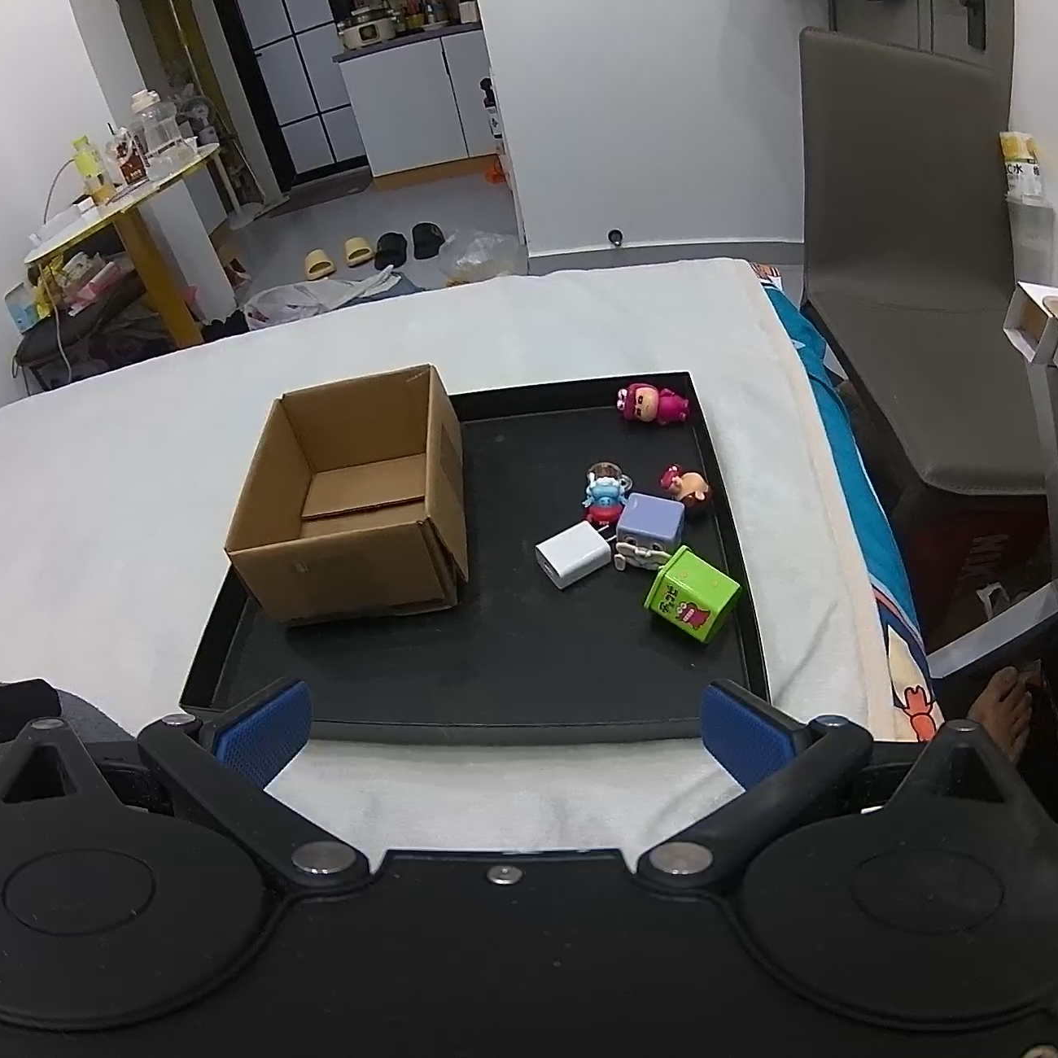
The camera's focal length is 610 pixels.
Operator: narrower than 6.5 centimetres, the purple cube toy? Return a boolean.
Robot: true
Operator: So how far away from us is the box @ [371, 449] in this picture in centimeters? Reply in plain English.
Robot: From the viewpoint of this photo, the box @ [371, 449] is 54.3 centimetres away.
